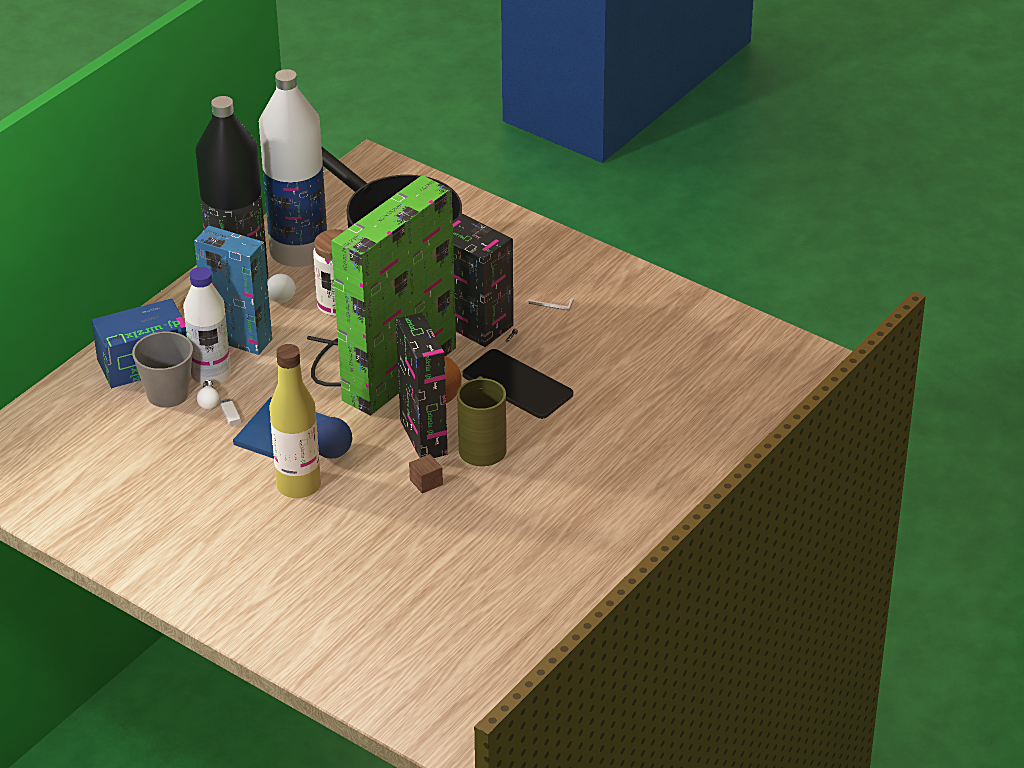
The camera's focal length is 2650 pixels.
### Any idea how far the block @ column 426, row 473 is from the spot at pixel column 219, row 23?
Approximately 0.92 metres.

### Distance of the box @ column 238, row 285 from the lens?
Somewhere near 3.71 metres.

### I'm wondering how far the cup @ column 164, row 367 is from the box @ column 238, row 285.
Best guess: 0.16 metres.

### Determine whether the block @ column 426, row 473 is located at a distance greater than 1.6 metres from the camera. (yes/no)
yes

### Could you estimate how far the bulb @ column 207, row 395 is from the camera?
Around 3.67 metres.

